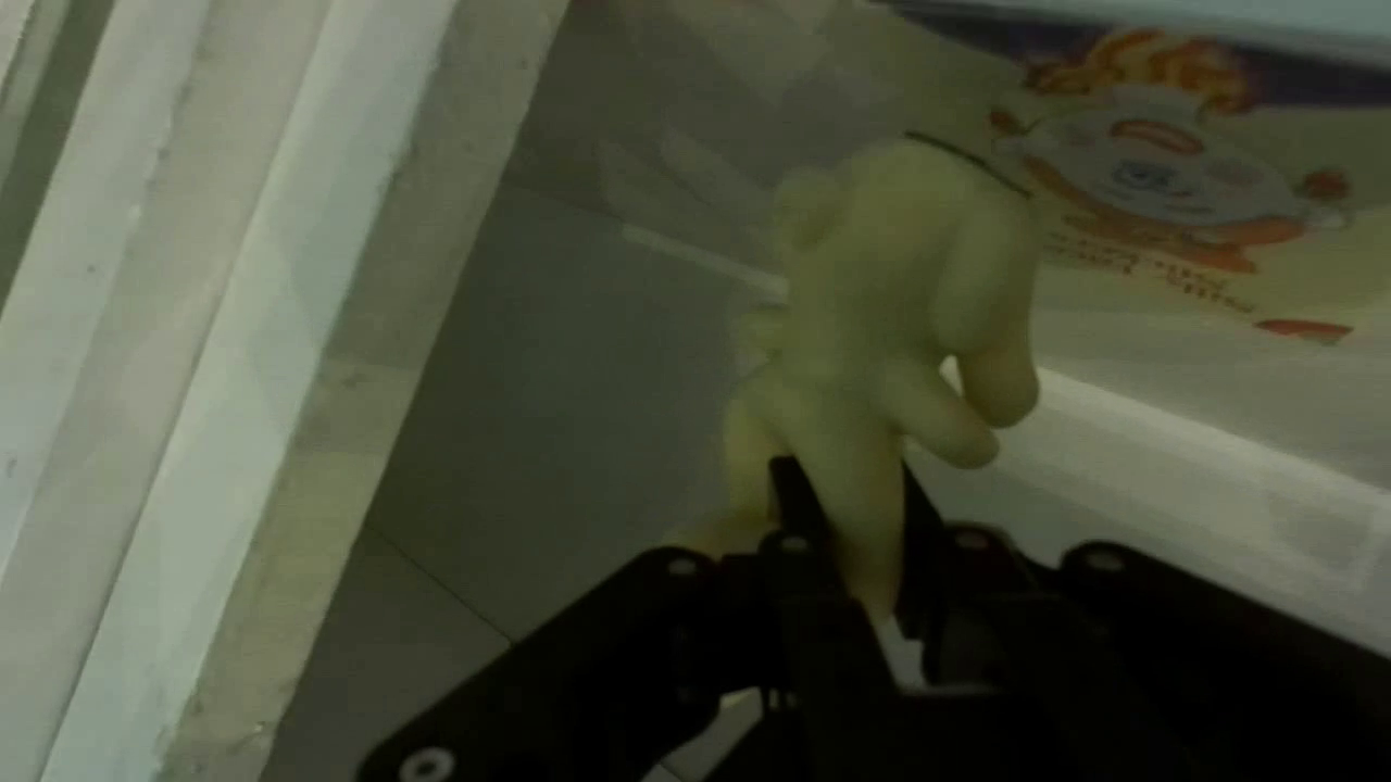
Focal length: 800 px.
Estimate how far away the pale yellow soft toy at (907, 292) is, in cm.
13.4
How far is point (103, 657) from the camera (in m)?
0.195
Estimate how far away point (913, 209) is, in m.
0.130
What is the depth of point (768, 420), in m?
0.152
